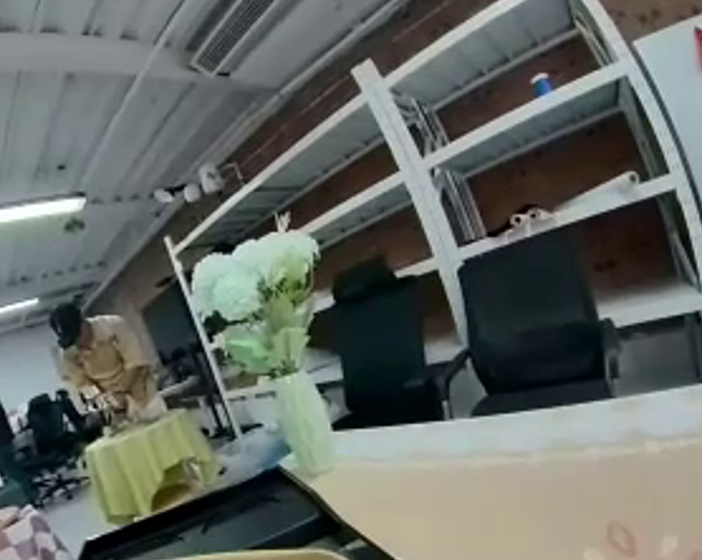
distance camera point x=286, y=485
Depth: 0.33 metres.

distance camera point x=162, y=361
Depth: 3.92 metres.

distance camera point x=64, y=321
Depth: 1.49 metres.

distance camera point x=319, y=467
Depth: 0.41 metres.

distance camera point x=39, y=69
Depth: 1.54 metres.

distance camera point x=231, y=379
Depth: 2.87 metres.

